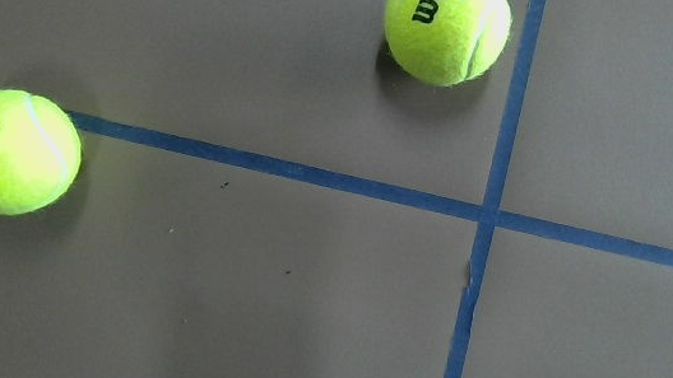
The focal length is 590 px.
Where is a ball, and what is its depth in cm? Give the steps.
Location: (22, 141)
Opposite edges: (22, 92), (22, 213)
Size in pixels = 213 - 92 = 121 px
Real size: about 6.4 cm
Depth = focal length * real size / size in pixels = 590 * 6.4 / 121 = 31.2 cm
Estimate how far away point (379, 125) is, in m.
0.359
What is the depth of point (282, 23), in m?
0.362
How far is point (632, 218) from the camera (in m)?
0.357
